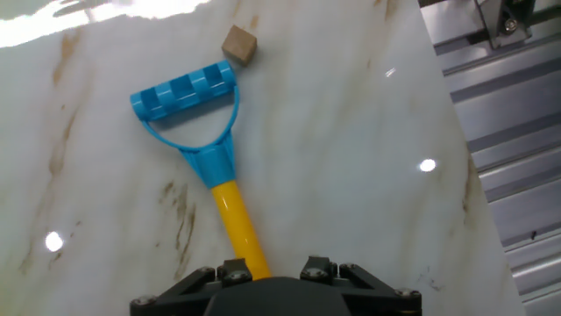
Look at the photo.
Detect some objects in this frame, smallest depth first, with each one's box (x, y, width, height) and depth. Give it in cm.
- blue and yellow toy shovel: [131, 61, 139, 218]; 28.0 cm
- wooden cube: [222, 25, 35, 42]; 28.8 cm

